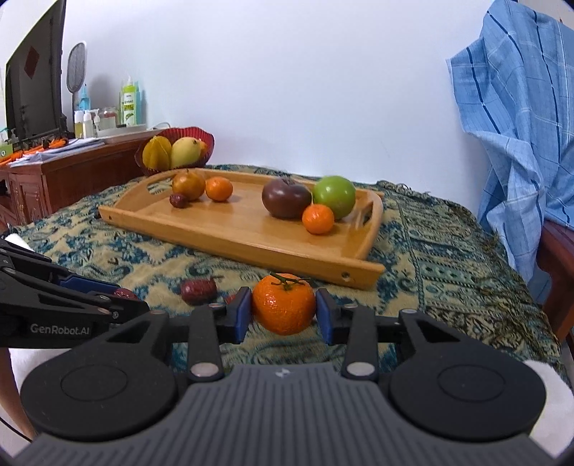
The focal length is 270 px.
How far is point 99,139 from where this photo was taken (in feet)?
1.93

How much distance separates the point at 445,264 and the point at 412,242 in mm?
58

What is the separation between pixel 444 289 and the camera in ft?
0.77

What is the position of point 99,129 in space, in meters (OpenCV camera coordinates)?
(-0.622, -0.332, 0.701)

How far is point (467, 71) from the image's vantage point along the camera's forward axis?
0.47m

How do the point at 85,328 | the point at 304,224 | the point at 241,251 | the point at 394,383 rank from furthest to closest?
the point at 304,224 → the point at 241,251 → the point at 85,328 → the point at 394,383

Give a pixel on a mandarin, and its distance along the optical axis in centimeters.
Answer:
(283,303), 12.8 centimeters

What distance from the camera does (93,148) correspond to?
1.773 feet

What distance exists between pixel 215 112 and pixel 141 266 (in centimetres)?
68.5

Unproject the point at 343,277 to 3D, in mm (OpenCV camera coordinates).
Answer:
(52, 44, 230)

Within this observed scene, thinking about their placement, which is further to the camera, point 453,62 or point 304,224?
point 453,62

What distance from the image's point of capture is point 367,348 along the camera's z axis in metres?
0.07

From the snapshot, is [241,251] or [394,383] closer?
[394,383]

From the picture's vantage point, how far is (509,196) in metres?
0.37

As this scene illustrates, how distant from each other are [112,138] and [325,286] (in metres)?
0.69

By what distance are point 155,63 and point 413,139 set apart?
3.066ft

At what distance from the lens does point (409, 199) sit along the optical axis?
52.4 cm

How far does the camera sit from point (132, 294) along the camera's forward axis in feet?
0.57
